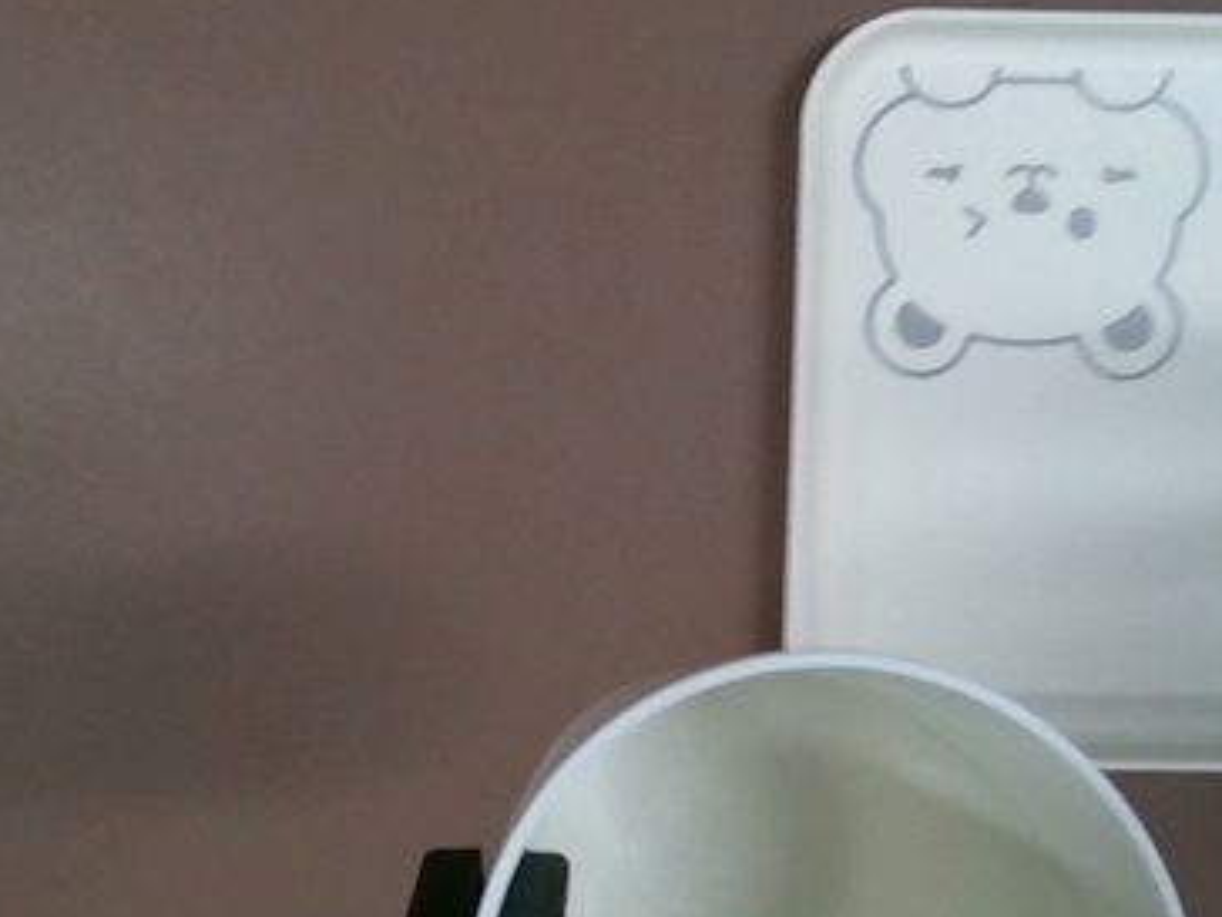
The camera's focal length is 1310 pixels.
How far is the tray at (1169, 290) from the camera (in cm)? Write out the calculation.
True span ≈ 22.3 cm
Opposite edges: (1208, 768), (1220, 19)
Span in the image = √((1220 - 1208)² + (768 - 19)²) = 749 px
Depth = focal length × true span / span in the image = 1310 × 22.3 / 749 = 39.0 cm
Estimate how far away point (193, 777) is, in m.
0.41
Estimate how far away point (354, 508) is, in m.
0.40
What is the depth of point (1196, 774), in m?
0.40
